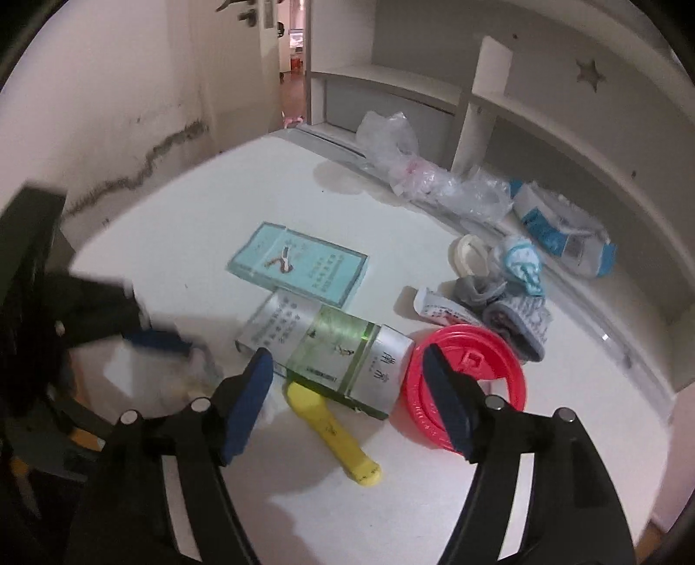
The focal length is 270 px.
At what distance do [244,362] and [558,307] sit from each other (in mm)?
309

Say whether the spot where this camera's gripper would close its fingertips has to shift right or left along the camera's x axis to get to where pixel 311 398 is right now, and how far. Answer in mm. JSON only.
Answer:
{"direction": "left", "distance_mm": 27}

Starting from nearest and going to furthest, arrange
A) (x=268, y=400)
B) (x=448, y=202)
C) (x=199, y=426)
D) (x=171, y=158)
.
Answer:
(x=199, y=426)
(x=268, y=400)
(x=448, y=202)
(x=171, y=158)

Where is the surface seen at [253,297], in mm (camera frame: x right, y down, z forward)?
(-84, 11, 221)

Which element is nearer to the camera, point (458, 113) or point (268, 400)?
point (268, 400)

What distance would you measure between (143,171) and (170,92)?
34.2 centimetres

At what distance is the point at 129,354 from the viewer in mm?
172

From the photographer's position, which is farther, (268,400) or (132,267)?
(132,267)

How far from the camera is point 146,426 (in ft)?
0.201

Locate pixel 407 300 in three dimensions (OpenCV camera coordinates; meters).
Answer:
(0.049, 0.013, 0.227)

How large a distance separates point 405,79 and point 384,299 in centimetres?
30.7

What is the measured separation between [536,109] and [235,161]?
1.499 ft

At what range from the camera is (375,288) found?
9.18 inches

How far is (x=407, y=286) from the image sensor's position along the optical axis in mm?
235

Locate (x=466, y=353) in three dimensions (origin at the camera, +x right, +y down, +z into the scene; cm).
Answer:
(8.6, 5.0, 17.9)

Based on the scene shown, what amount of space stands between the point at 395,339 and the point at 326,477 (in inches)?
4.30

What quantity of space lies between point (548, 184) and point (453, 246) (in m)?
0.206

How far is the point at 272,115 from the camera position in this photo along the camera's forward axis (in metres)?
0.531

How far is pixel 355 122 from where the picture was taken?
1.088 ft

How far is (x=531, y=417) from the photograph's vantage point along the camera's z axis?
0.064m

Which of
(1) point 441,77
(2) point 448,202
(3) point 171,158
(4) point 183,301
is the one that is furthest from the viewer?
(3) point 171,158

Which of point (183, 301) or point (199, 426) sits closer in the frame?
point (199, 426)

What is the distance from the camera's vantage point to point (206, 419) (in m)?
0.070

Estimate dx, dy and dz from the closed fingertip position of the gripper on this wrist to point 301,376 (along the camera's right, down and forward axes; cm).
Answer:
(-3.3, 2.4, 3.8)

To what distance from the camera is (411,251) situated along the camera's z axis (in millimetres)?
261

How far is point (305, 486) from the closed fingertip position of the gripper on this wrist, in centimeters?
10.0

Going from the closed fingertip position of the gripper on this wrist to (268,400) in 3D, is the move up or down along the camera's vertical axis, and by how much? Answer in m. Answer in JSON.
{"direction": "down", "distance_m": 0.045}
